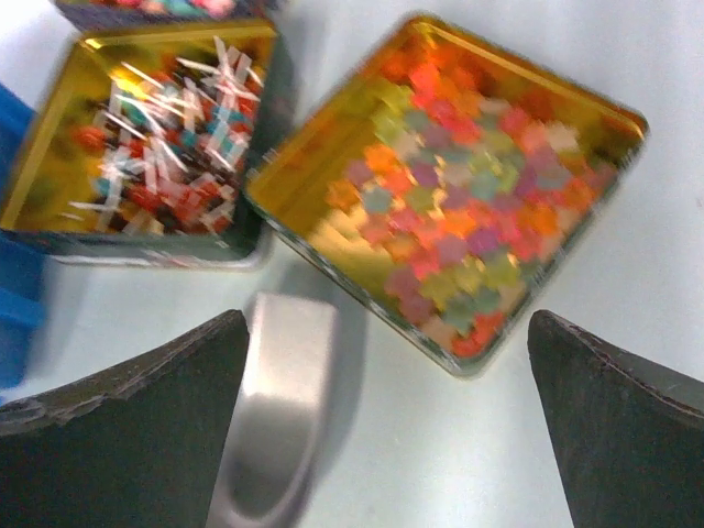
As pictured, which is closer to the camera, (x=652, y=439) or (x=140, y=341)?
(x=652, y=439)

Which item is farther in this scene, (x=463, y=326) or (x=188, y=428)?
(x=463, y=326)

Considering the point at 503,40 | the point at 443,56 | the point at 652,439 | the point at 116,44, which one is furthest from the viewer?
the point at 116,44

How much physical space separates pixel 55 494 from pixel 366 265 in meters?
0.240

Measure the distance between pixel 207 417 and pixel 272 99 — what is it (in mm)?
250

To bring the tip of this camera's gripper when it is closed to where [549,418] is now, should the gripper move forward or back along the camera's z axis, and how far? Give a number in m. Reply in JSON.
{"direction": "back", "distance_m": 0.022}

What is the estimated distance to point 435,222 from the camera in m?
0.297

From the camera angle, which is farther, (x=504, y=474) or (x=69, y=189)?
(x=69, y=189)

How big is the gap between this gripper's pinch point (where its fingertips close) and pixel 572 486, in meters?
0.068

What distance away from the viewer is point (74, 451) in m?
0.073

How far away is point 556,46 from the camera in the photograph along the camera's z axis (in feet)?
1.114

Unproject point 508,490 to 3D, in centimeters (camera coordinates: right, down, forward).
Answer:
(8.2, 11.8, 24.0)

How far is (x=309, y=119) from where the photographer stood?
0.962ft

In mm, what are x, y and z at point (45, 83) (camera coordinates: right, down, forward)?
(-278, -165, 450)

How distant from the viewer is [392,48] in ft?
1.032

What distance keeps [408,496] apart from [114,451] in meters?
0.204

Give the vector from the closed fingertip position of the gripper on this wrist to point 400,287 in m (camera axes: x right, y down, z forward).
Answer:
(0.019, -0.004, 0.138)

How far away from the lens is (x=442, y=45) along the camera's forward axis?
31.8 cm

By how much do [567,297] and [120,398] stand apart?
0.817 ft

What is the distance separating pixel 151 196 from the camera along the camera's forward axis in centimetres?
34.9

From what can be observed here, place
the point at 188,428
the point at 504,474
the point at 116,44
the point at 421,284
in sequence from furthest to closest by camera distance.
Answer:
the point at 116,44, the point at 421,284, the point at 504,474, the point at 188,428

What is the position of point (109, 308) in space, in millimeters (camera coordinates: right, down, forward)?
(-167, 31, 340)

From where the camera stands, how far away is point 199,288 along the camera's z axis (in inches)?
12.98

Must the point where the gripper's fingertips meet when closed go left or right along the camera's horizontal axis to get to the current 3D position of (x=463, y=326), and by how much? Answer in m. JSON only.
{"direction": "right", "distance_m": 0.054}

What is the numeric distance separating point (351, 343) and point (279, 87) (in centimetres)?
18.4

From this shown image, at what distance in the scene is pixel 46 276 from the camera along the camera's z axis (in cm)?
36.2
